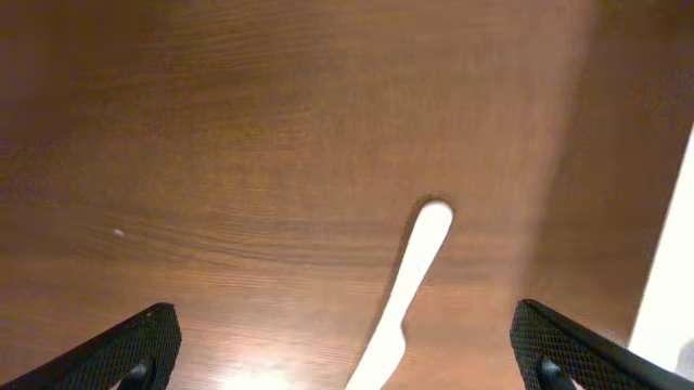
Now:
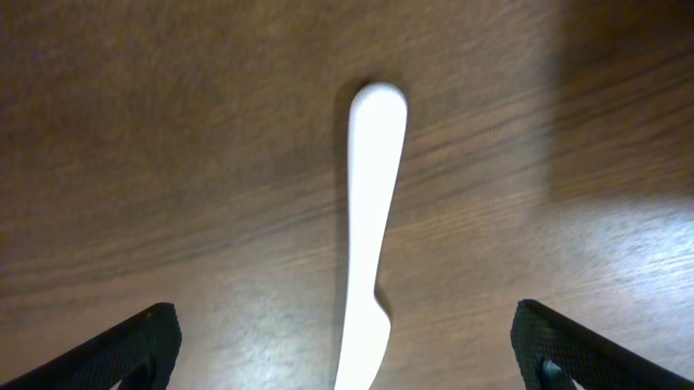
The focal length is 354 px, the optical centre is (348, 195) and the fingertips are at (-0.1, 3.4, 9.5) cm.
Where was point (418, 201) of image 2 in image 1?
[446, 274]
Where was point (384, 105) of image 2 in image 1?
[440, 214]
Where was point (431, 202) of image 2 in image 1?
[453, 277]
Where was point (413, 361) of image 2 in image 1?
[412, 384]
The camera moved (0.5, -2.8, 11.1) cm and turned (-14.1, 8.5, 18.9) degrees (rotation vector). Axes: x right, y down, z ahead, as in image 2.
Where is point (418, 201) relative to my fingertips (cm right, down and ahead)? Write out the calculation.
Match in image 1: (446, 274)
Lens distortion: small
Corrected for the turn = (446, 274) rotated by (14.1, -8.5, -18.9) degrees = (396, 160)
Disparity in y = 160 - 201 = -41 px
Pixels from centre = 160 - 195 = -35 px
Depth = (focal length * move down - pixels from centre * move ahead) / disparity = (354 * (-2.8) - (-35) * 11.1) / (-41) = (-991.2 - (-388.5)) / (-41) = -602.7 / (-41) = 14.7 cm
Right of the camera = (x - centre x) * depth / focal length = (418 - 348) * 14.7 / 354 = 2.9 cm
Down from the camera = (y - centre y) * depth / focal length = (201 - 195) * 14.7 / 354 = 0.2 cm
Offset = (right, down, depth) - fingertips = (2.9, 0.2, 14.7) - (-0.1, 3.4, 9.5) = (3.0, -3.2, 5.2) cm
Between the fingers? no
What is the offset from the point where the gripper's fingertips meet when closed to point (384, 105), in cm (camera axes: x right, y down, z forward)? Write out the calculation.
Match in image 1: (440, 214)
Lens distortion: small
Corrected for the turn = (440, 214) rotated by (14.1, -8.5, -18.9) degrees = (375, 106)
Disparity in x = 375 - 384 = -9 px, too small to triangulate
Estimated depth ~ 13.8 cm
Right of the camera = (x - centre x) * depth / focal length = (384 - 348) * 13.8 / 354 = 1.4 cm
Down from the camera = (y - centre y) * depth / focal length = (105 - 195) * 13.8 / 354 = -3.5 cm
Offset = (right, down, depth) - fingertips = (1.4, -3.5, 13.8) - (-0.1, 3.4, 9.5) = (1.5, -6.9, 4.3) cm
Between the fingers? no
